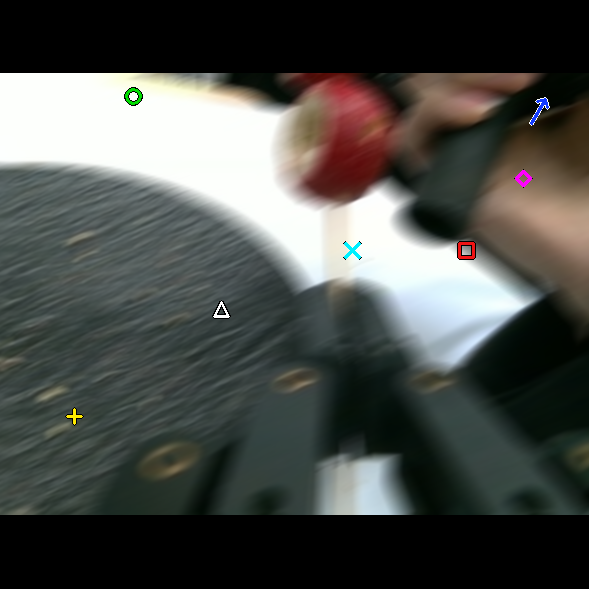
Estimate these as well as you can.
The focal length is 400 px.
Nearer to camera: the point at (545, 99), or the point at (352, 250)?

point at (545, 99)

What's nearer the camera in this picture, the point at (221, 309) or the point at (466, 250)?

point at (221, 309)

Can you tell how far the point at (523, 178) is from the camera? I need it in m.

0.146

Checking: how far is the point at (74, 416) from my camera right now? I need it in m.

0.147

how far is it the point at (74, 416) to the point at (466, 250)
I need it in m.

0.422

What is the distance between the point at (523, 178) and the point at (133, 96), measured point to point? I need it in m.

0.387

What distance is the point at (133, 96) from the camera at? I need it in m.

0.400

